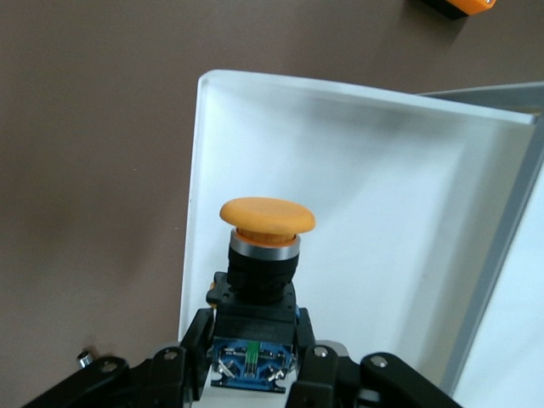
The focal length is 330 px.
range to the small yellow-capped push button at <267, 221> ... 5.3 inches
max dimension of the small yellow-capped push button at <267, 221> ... 1.5 inches
